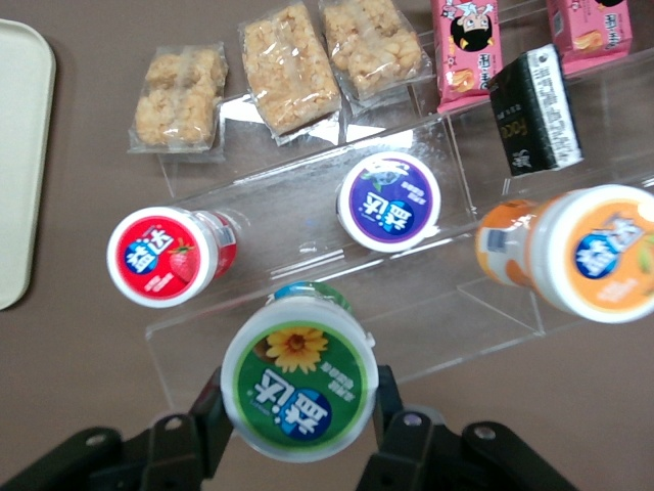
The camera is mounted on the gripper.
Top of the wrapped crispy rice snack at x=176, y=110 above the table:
59 millimetres
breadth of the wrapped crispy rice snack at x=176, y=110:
63 millimetres
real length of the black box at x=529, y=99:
71 millimetres
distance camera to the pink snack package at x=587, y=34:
312 millimetres
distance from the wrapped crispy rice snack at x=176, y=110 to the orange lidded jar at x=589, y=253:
302 millimetres
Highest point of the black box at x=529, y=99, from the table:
144 millimetres
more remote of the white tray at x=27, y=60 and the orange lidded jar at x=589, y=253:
The white tray
